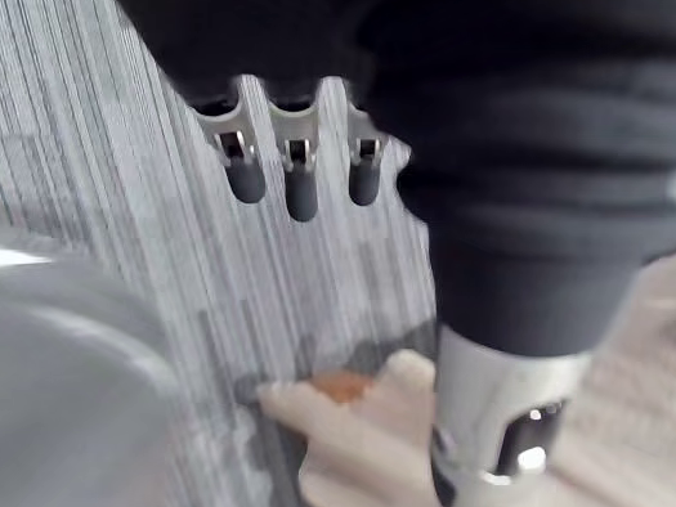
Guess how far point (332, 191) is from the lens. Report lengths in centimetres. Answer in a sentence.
Point (332, 191) is at a depth of 84.2 centimetres.

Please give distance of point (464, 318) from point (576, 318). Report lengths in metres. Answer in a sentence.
The 3D distance between point (464, 318) and point (576, 318) comes to 0.017 metres.

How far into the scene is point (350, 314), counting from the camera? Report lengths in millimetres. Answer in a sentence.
The distance between the lens and point (350, 314) is 882 millimetres.

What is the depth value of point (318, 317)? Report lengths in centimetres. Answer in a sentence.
In camera coordinates, point (318, 317) has a depth of 82.0 centimetres.

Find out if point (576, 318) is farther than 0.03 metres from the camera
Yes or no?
yes

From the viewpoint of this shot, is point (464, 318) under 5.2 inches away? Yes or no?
yes

